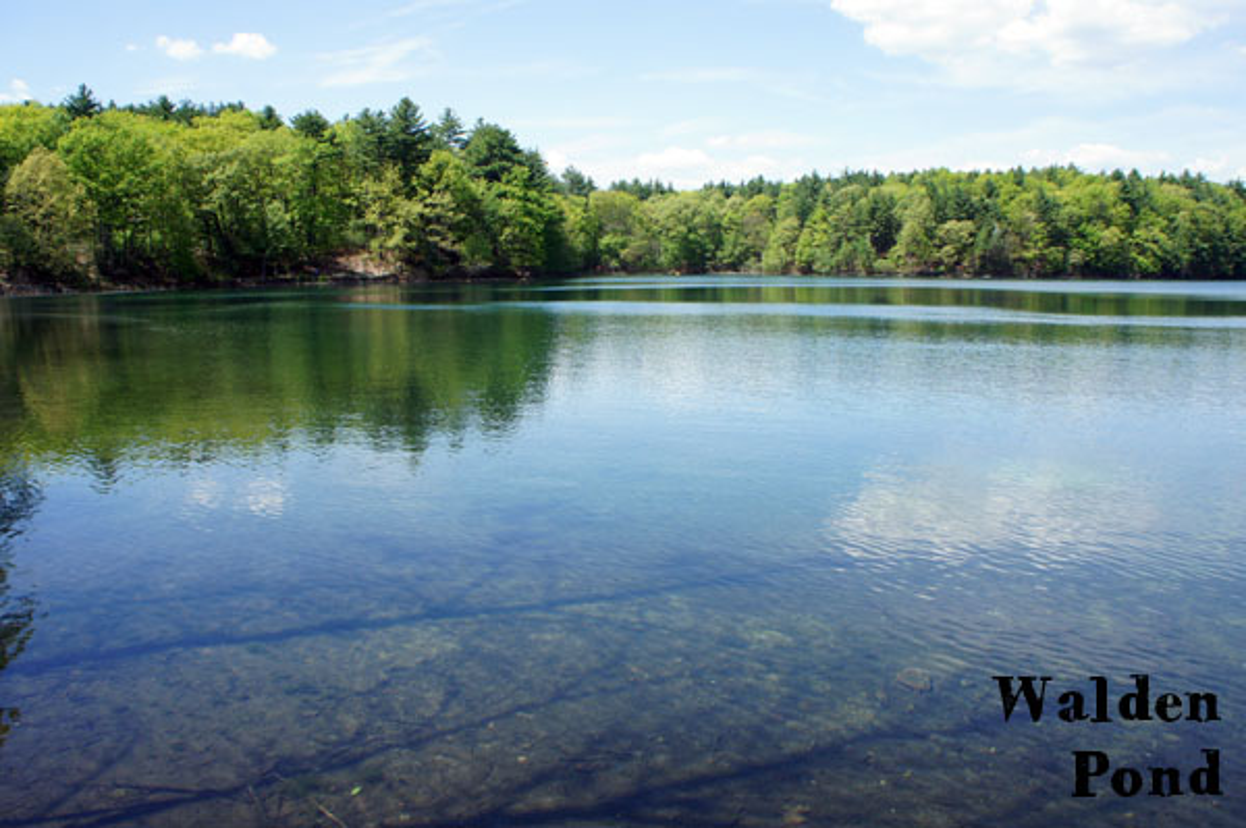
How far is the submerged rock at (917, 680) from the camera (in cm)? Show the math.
Opposite edges: (896, 674), (933, 684)
True size ≈ 34.4 cm
Size in the image = sqrt((933 - 896)^2 + (684 - 674)^2) = 38 px
Focal length ≈ 810 px
Depth = focal length * true size / size in the image = 810 * 34.4 / 38 = 733.3 cm
